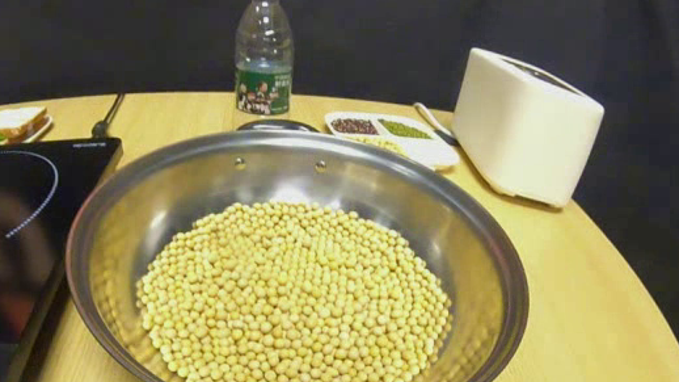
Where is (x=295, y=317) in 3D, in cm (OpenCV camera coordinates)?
(-2.4, 8.3, 23.5)

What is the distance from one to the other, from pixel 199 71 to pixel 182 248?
1.811 feet

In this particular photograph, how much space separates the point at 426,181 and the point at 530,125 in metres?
0.21

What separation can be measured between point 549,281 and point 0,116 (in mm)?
665

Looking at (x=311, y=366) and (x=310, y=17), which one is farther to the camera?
(x=310, y=17)

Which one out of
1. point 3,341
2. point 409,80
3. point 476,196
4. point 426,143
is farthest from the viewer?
point 409,80

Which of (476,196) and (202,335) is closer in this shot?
(202,335)

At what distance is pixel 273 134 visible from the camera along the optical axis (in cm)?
32.3

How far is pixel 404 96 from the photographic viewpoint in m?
0.82

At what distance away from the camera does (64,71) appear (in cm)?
63.5

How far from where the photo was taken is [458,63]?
803mm

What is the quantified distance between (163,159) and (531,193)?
0.41m

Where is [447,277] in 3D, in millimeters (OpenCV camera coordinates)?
(77, 62, 279)

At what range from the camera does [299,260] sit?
0.910 feet

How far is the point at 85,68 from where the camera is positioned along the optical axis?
64.4cm

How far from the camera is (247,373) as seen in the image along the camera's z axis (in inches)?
7.59

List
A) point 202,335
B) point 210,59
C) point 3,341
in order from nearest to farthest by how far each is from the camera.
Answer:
1. point 3,341
2. point 202,335
3. point 210,59

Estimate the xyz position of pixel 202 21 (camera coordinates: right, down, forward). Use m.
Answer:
(-0.207, -0.346, 0.661)

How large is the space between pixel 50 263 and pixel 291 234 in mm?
165

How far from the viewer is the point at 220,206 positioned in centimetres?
30.4

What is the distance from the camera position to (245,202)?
316 millimetres

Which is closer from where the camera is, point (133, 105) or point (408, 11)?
point (133, 105)

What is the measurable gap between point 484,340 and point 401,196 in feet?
0.48
